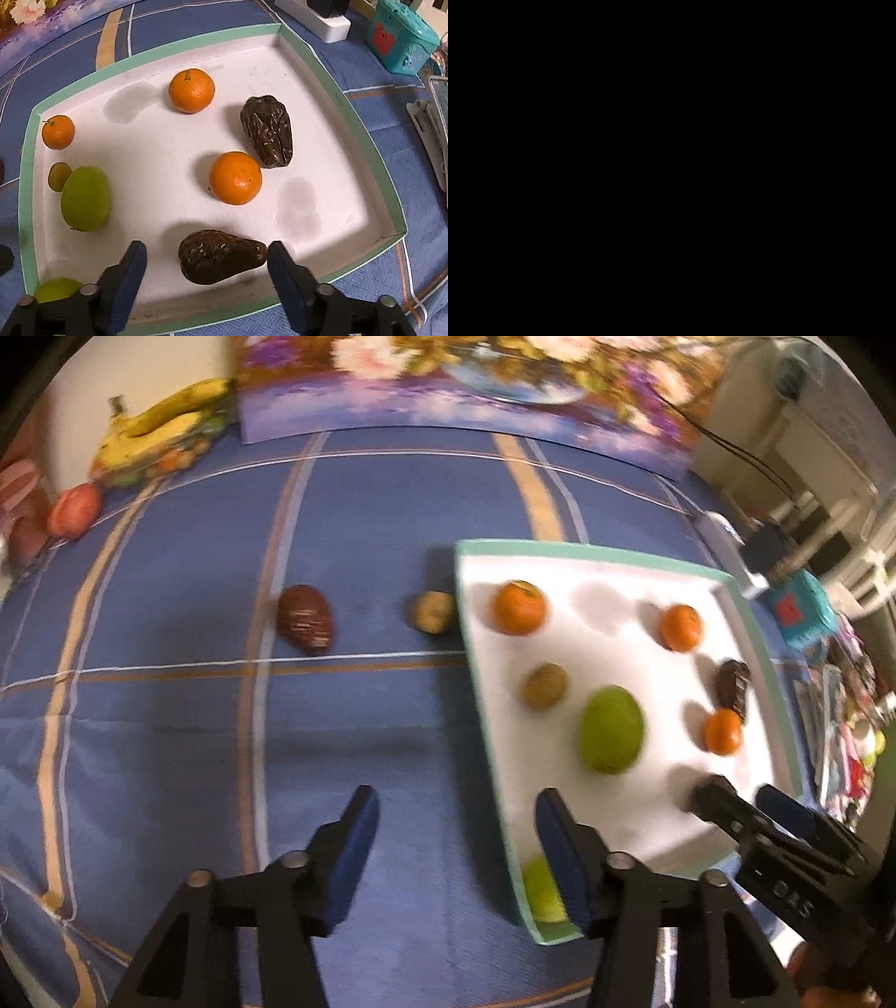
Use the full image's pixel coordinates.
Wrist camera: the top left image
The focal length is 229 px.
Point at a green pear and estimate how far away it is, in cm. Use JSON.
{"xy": [56, 289], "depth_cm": 12.7}
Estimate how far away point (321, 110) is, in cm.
18.0
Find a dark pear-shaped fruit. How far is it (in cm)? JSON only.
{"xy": [221, 256], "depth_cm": 12.2}
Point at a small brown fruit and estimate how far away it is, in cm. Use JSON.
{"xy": [58, 176], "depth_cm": 16.7}
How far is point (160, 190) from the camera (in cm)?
17.2
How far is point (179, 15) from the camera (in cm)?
25.2
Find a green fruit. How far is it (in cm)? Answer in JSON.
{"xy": [85, 198], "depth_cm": 14.2}
